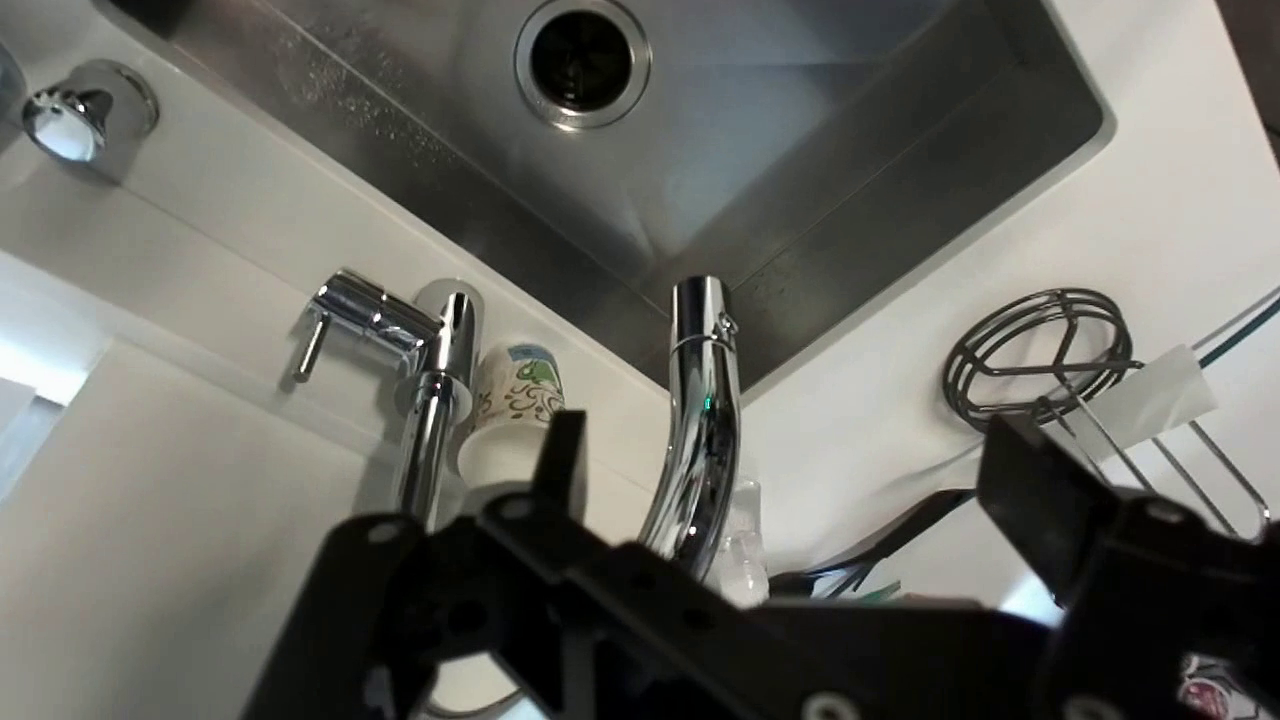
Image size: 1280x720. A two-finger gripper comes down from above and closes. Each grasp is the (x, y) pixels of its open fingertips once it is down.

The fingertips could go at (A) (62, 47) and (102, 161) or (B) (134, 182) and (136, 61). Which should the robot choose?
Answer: A

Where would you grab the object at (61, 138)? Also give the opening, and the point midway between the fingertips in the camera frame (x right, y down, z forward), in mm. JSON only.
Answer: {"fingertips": [[10, 82], [160, 135]], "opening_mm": 73, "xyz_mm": [-323, -146, 426]}

